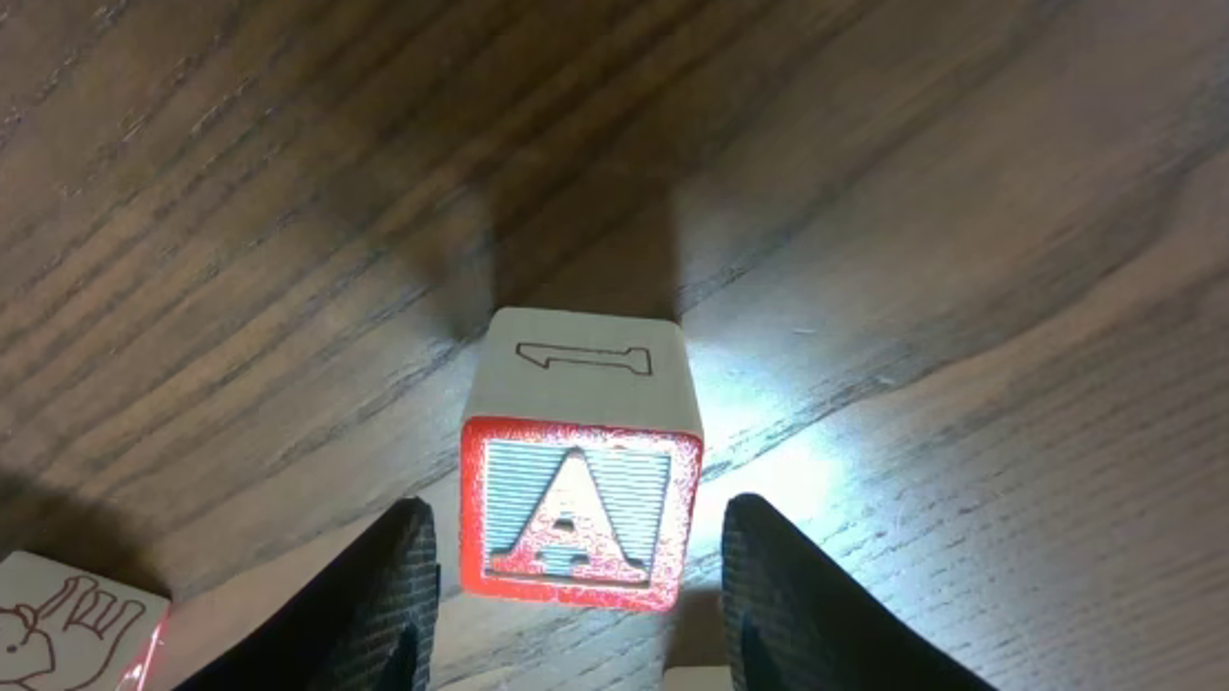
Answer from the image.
Input: Would cropping away the left half of the photo leave the cow drawing in it?
Output: No
Input: After spinning the image a full circle, would the cow drawing lie right or left of centre?
Output: Left
Input: If you rotated this photo by 180 degrees, would the cow drawing be the higher of the two, compared with the cube at (581, 437)?
Output: Yes
